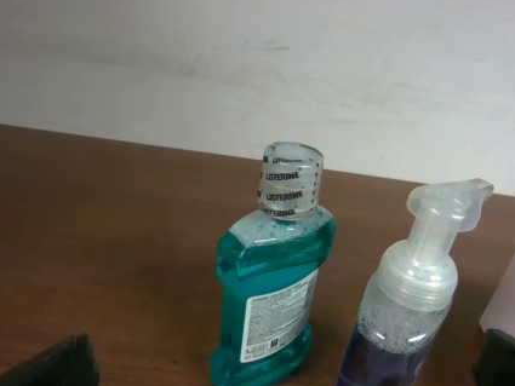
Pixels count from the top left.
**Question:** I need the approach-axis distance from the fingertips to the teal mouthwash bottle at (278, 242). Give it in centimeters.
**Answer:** roughly 10.7 cm

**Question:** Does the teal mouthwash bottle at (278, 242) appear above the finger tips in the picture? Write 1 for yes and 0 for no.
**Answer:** 1

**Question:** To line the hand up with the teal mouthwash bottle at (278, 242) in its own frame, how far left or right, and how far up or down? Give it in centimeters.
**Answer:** 0.6 cm to the left, then 3.2 cm down

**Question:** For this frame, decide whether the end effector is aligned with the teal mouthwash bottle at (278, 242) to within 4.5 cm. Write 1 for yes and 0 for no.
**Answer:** 1

